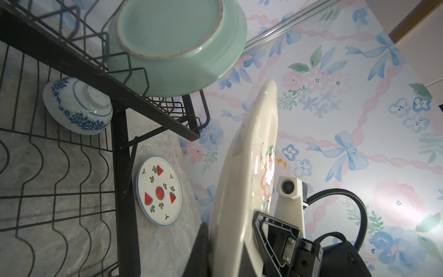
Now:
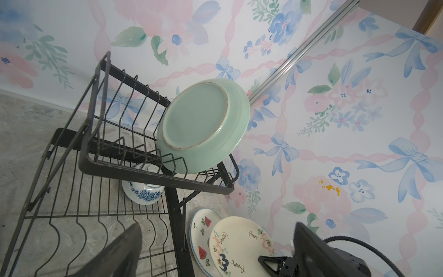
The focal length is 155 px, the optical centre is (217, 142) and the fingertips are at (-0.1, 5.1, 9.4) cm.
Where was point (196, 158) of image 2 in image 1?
[164, 74]
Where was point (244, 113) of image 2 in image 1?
[239, 38]
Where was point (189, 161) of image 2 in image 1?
[153, 76]
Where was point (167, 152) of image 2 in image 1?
[121, 52]
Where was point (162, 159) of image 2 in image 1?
[111, 63]
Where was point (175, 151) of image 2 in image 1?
[134, 58]
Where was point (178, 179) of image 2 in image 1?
[132, 92]
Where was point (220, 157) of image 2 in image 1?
[199, 84]
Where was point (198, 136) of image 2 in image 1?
[171, 47]
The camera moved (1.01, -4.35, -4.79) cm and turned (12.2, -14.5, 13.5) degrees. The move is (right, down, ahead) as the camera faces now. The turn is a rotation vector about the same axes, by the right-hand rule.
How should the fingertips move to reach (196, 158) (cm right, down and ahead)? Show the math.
Same point in image 1: (164, 74)
Lens distortion: small, but non-square pixels can throw off triangulation
Depth: about 24.1 cm
Right of the camera: about -3.4 cm
Down from the camera: about 2.3 cm
Offset = (right, down, depth) - fingertips = (-3.4, 2.3, 24.1) - (-0.1, 5.1, 9.4) = (-3.3, -2.8, 14.7) cm
Would closing now pinch that exact spot? no
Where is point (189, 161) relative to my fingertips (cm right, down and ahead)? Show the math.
Same point in image 1: (153, 76)
Lens distortion: small, but non-square pixels can throw off triangulation
Depth: about 24.5 cm
Right of the camera = (x - centre x) * depth / focal length = (189 - 217) * 24.5 / 155 = -4.4 cm
Down from the camera = (y - centre y) * depth / focal length = (161 - 142) * 24.5 / 155 = 3.0 cm
Offset = (right, down, depth) - fingertips = (-4.4, 3.0, 24.5) - (-0.1, 5.1, 9.4) = (-4.3, -2.1, 15.1) cm
Would closing now pinch that exact spot? no
